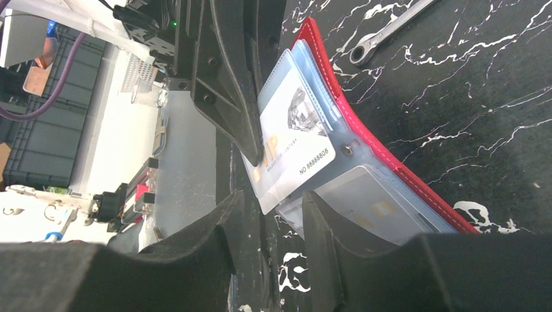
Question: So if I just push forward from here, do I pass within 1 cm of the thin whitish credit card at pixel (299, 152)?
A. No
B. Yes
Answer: A

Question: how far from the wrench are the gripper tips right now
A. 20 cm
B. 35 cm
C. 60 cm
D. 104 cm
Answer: A

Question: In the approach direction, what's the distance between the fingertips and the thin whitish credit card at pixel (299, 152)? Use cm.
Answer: 2 cm

